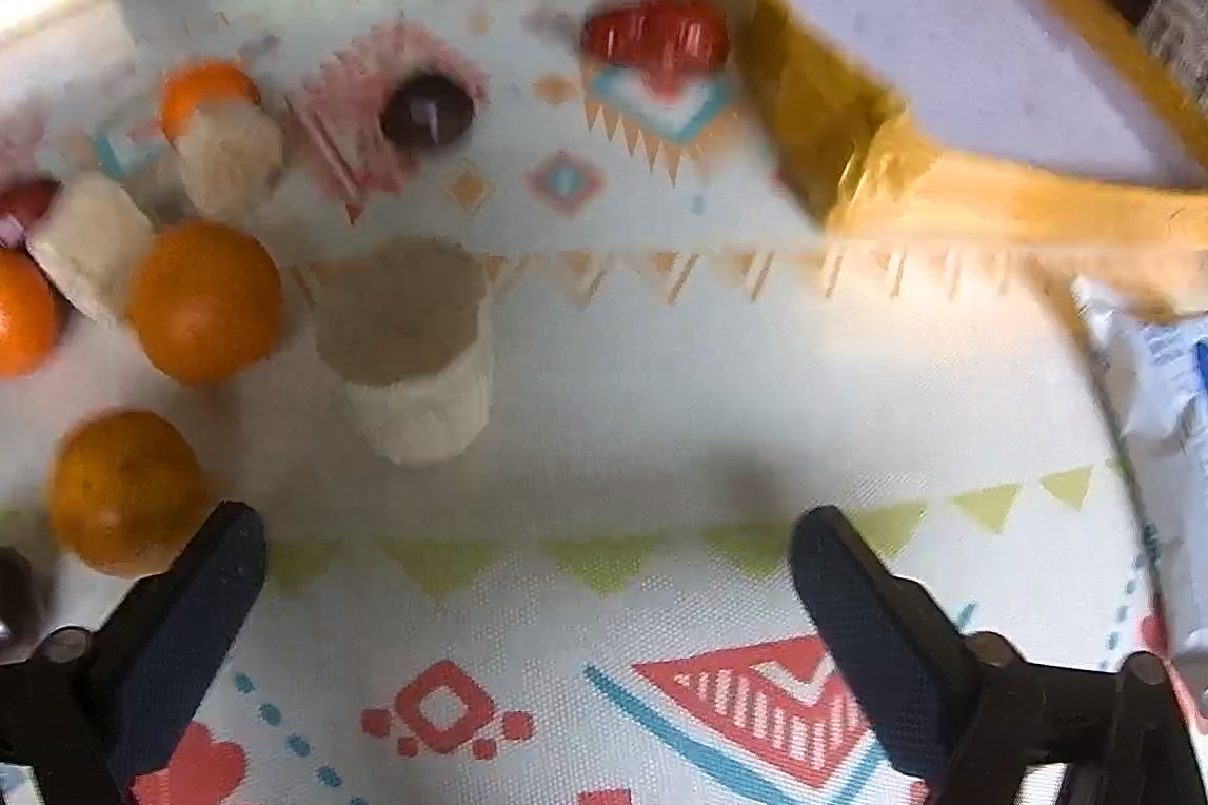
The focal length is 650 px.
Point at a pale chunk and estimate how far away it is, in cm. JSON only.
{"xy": [416, 351], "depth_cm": 10.5}
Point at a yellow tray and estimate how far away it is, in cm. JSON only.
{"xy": [877, 145], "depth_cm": 12.8}
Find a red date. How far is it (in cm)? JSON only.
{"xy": [656, 30], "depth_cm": 17.8}
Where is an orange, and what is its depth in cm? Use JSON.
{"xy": [205, 301], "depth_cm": 11.7}
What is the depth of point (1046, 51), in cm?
23.3
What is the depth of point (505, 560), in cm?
11.5
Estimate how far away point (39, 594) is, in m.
0.10
